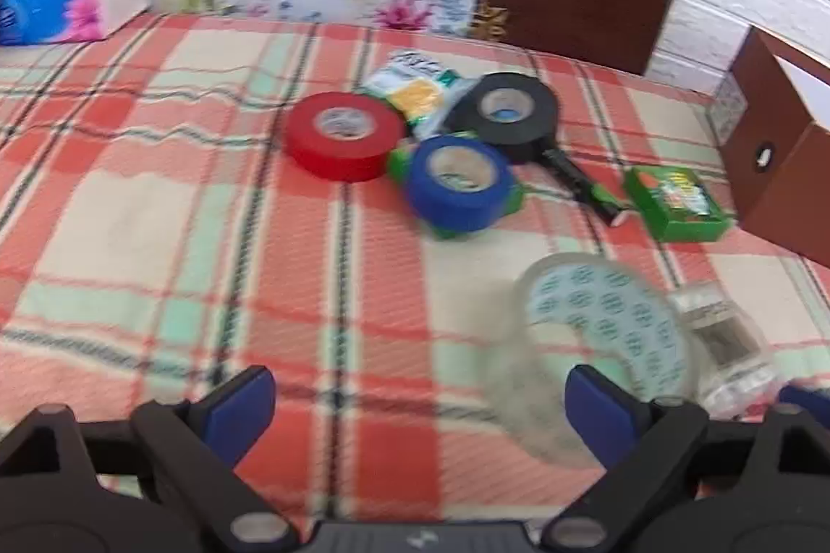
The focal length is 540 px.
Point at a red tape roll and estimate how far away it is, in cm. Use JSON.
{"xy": [341, 136], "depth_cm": 32.0}
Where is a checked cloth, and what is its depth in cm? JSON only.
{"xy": [92, 227], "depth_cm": 24.9}
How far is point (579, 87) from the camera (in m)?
0.459
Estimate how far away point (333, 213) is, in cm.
29.2
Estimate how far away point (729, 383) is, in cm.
22.0
